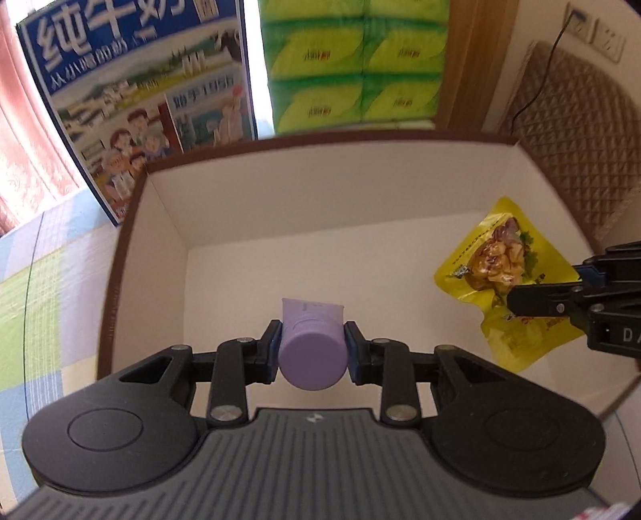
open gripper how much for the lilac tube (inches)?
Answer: 1.0 inches
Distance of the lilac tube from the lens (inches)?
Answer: 4.3 inches
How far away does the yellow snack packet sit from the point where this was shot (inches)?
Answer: 6.5 inches
